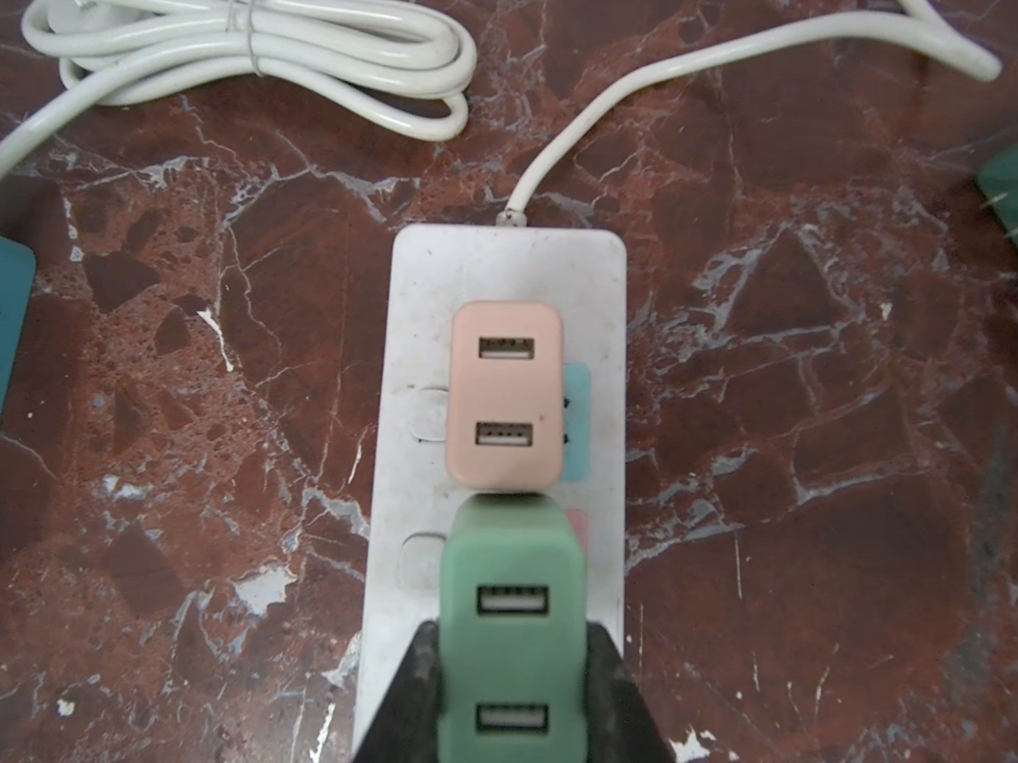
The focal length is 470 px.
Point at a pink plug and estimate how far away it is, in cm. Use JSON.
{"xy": [503, 394], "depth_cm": 10.4}
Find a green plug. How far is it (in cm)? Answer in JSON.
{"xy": [510, 555], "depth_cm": 8.3}
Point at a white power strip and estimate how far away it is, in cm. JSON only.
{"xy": [605, 272], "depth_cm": 15.4}
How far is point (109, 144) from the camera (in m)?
0.20
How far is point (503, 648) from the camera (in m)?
0.08
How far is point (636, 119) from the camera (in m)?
0.20
